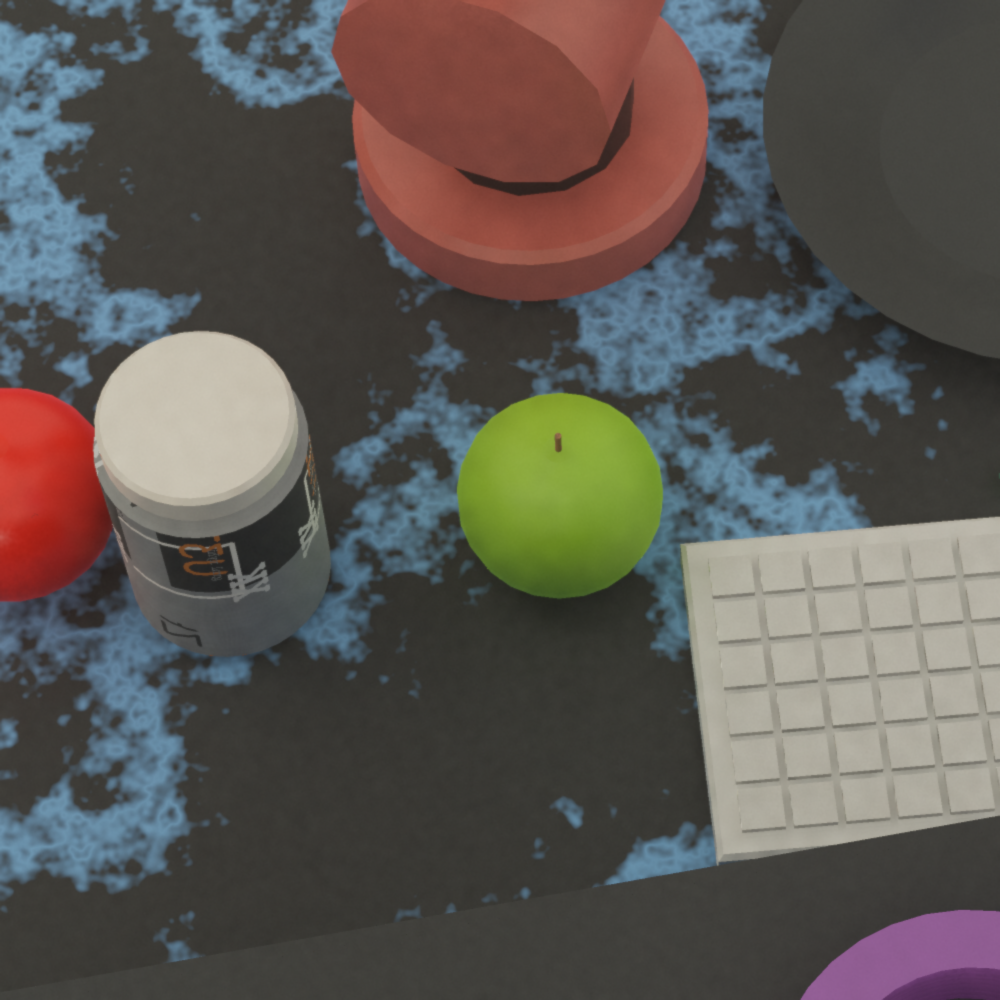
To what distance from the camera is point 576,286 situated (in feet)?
4.046

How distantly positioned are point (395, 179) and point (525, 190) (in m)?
0.053

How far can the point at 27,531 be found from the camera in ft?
3.707

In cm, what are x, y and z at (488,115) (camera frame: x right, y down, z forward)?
(-0.4, -14.4, 114.9)

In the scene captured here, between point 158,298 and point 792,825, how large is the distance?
13.48 inches

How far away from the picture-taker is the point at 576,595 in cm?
115.3

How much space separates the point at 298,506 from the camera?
3.617 ft

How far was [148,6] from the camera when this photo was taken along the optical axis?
131.9cm

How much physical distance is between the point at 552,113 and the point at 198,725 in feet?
0.867

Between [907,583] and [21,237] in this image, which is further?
[21,237]

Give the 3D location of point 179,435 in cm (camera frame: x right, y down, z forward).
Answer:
(-11.2, -2.3, 107.6)

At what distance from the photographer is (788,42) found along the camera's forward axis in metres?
1.271

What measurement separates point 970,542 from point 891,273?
12.4 cm

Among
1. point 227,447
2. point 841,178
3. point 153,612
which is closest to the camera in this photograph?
point 227,447

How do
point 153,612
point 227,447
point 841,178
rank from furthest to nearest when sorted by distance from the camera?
point 841,178
point 153,612
point 227,447

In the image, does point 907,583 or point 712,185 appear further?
point 712,185

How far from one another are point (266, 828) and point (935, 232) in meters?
0.366

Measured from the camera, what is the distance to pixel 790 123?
125.6 centimetres

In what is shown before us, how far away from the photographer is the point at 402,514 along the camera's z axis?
1199 millimetres

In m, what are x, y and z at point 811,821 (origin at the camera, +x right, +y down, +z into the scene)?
(0.113, 0.116, 1.114)

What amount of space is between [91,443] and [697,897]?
15.98 inches

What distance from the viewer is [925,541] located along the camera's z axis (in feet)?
3.827
